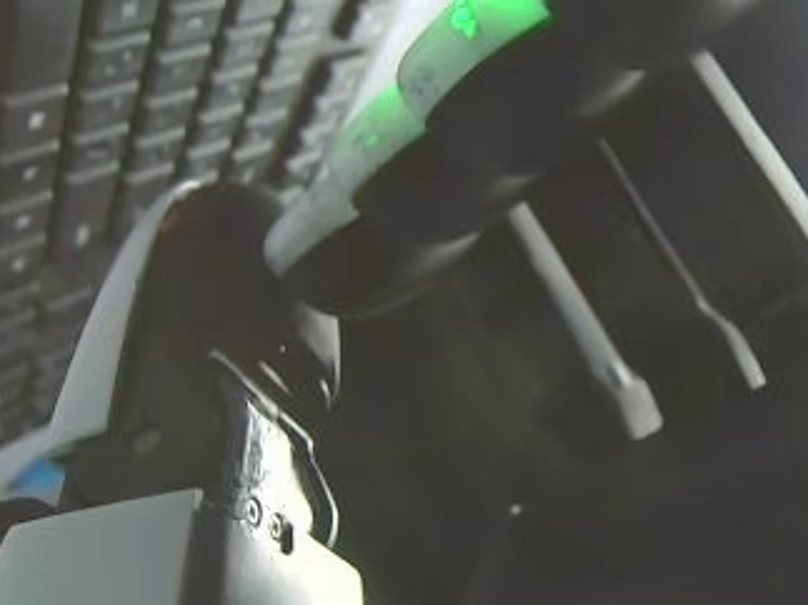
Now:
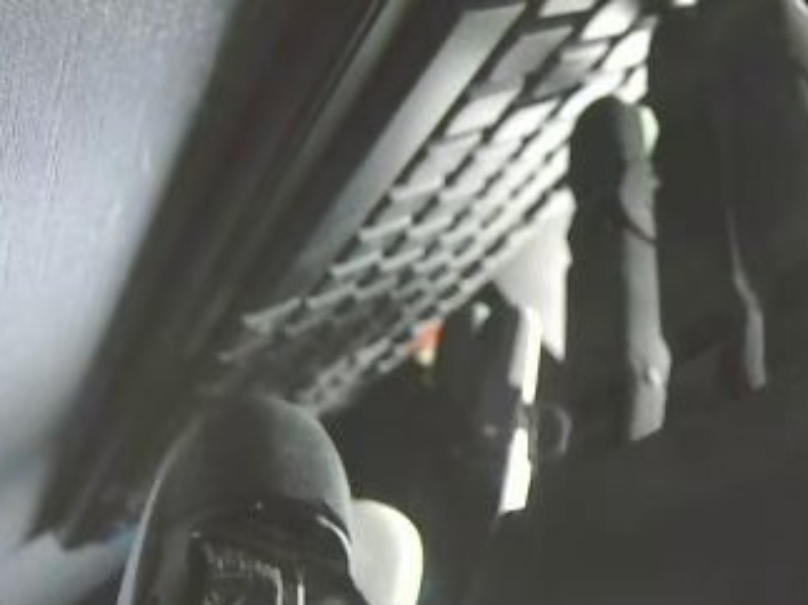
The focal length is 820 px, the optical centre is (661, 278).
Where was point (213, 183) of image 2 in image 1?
out of view
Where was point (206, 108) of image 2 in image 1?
out of view
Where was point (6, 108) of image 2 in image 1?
out of view
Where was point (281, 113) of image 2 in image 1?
out of view
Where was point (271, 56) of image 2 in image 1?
out of view
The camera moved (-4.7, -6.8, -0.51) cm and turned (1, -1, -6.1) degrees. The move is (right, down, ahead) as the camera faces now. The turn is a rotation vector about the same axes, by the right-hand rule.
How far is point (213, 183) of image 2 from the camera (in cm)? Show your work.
In image 1: out of view, so can't triangulate
Estimated depth ≈ 16.9 cm
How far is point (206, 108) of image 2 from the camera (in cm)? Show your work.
In image 1: out of view, so can't triangulate
Estimated depth ≈ 14.3 cm
